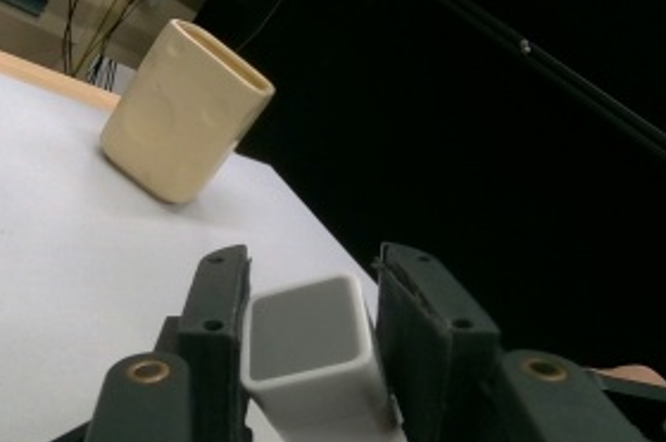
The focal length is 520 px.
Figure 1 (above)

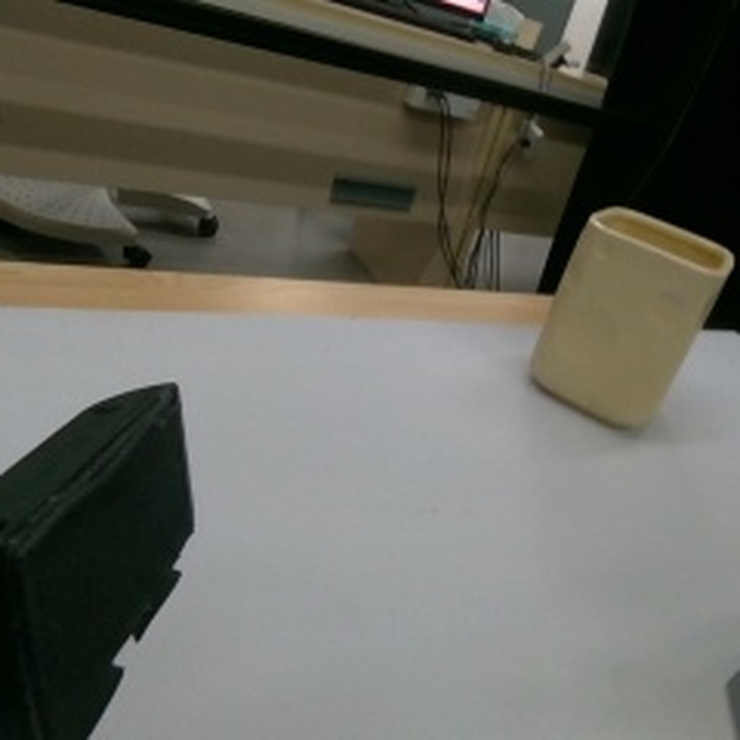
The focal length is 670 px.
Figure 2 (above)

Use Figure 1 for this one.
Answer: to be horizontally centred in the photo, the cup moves right.
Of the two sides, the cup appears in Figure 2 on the right.
